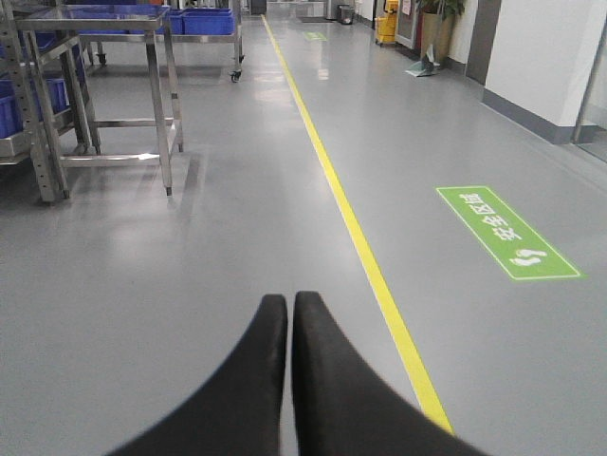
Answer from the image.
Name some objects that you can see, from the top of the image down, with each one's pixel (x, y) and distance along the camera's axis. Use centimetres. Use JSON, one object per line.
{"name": "blue plastic bin", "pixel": [57, 87], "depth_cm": 244.3}
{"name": "metal rack", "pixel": [54, 143], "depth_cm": 207.6}

